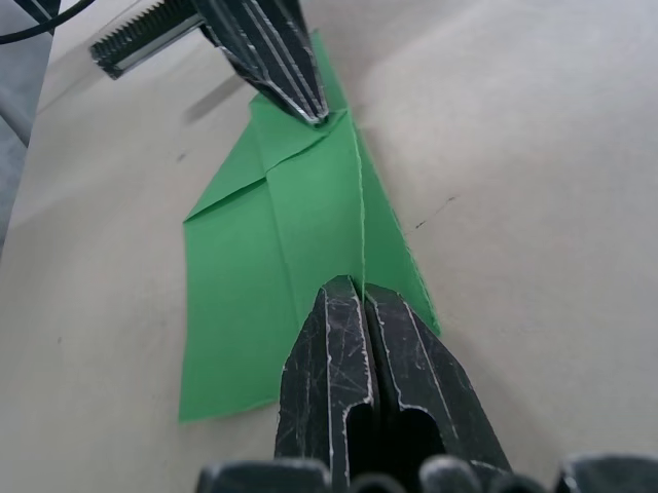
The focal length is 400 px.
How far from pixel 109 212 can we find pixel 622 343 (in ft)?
0.592

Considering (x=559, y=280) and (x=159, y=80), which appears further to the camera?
(x=159, y=80)

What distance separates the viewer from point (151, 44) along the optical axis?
0.515 feet

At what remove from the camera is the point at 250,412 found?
103 millimetres

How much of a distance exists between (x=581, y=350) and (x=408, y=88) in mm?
92

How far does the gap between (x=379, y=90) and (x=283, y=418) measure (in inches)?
4.42

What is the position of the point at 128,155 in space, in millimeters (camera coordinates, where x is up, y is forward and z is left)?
(41, 187, 94)

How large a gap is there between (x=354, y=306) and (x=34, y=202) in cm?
19.8

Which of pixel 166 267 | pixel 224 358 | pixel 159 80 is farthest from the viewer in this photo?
pixel 159 80

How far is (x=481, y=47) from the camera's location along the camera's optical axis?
0.127m

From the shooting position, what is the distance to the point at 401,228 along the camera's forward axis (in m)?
0.109

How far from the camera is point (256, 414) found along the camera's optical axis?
102mm

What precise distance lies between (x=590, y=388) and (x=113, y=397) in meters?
0.127

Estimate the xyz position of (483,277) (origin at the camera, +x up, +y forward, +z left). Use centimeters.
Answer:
(-0.8, 9.5, -3.6)

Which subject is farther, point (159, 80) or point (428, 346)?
point (159, 80)

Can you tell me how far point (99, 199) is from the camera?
179 millimetres

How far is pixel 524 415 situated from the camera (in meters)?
0.079

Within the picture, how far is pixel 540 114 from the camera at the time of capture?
107 millimetres

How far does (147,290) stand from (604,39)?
0.159 meters

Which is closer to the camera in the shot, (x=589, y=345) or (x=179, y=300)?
(x=589, y=345)

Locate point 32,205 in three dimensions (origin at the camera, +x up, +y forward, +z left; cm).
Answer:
(1.9, 20.2, 15.0)

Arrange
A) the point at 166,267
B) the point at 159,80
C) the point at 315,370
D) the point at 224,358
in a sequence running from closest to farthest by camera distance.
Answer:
the point at 315,370 < the point at 224,358 < the point at 166,267 < the point at 159,80

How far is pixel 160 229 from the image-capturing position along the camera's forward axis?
0.152m
